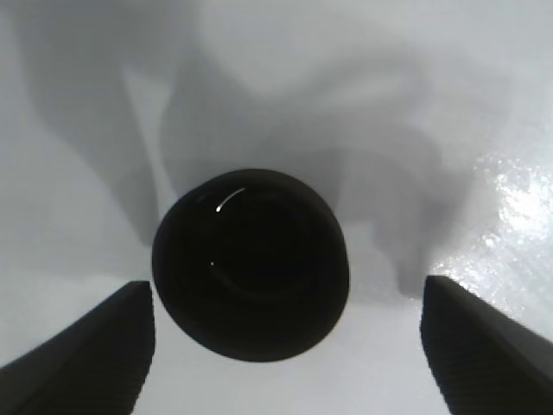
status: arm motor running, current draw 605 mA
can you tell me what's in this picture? a round black object sits on a shiny pale grey surface with soft shadows around it, and two dark gripper fingers poke in at the bottom corners.
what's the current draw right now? it's 605 mA.
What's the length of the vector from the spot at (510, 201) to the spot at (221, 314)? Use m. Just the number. 0.099
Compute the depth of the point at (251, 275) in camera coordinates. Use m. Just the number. 0.143
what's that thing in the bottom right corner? it looks like a dark gripper finger, partly cut off by the edge.
